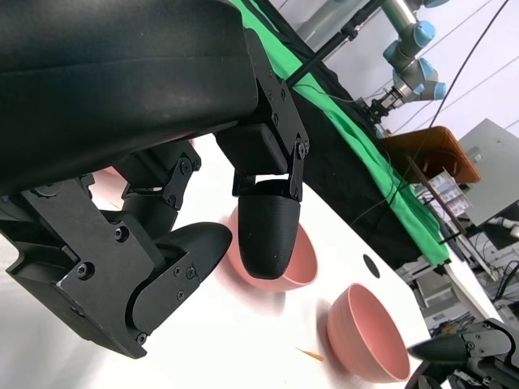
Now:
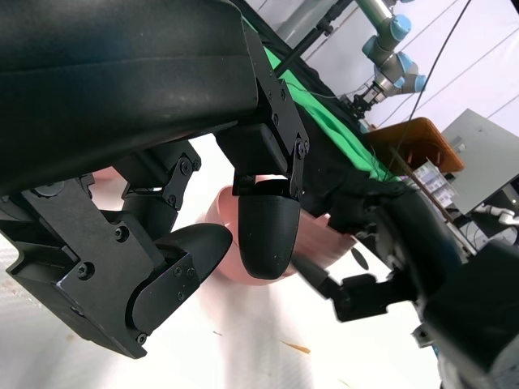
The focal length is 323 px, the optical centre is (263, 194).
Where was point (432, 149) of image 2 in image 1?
[449, 159]
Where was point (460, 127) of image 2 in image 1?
[477, 137]
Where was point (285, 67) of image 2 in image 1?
[307, 70]
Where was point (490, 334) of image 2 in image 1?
out of view
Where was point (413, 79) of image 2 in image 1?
[432, 86]
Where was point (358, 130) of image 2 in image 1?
[373, 135]
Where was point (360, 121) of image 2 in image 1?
[376, 126]
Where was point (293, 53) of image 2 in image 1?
[315, 56]
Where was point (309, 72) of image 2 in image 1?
[328, 75]
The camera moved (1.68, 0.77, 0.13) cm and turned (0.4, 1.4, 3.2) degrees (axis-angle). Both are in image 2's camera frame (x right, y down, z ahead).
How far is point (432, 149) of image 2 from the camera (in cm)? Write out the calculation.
Same point in image 1: (449, 159)
Lens distortion: small
With the camera's turn undone = (449, 159) rotated by (-0.4, -1.4, -3.2) degrees = (436, 152)
Disparity in x = 436 - 432 = 4 px, too small to triangulate
Depth: about 107.4 cm
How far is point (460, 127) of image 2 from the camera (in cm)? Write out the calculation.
Same point in image 1: (477, 137)
Lens distortion: small
With the camera's turn undone = (477, 137) rotated by (-0.4, -1.4, -3.2) degrees = (462, 129)
Disparity in x = 462 - 460 = 2 px, too small to triangulate
Depth: about 159.1 cm
